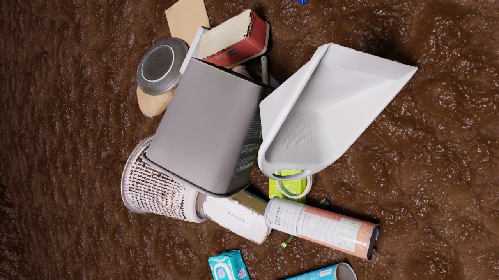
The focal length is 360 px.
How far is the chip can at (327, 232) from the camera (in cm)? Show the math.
Opposite edges: (265, 212), (374, 243)
Physical span across the line of sight ~ 22.6 cm
Span in pixels = sqrt((374 - 265)**2 + (243 - 212)**2) = 113 px
Depth = focal length * physical span / span in pixels = 360 * 22.6 / 113 = 72.0 cm
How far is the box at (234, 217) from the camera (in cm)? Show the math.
Opposite edges: (197, 197), (268, 234)
Physical span across the line of sight ~ 18.6 cm
Span in pixels = sqrt((268 - 197)**2 + (234 - 197)**2) = 80 px
Depth = focal length * physical span / span in pixels = 360 * 18.6 / 80 = 83.7 cm
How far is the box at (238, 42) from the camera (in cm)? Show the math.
Opposite edges: (199, 59), (266, 21)
Physical span across the line of sight ~ 17.5 cm
Span in pixels = sqrt((266 - 199)**2 + (59 - 21)**2) = 77 px
Depth = focal length * physical span / span in pixels = 360 * 17.5 / 77 = 81.8 cm
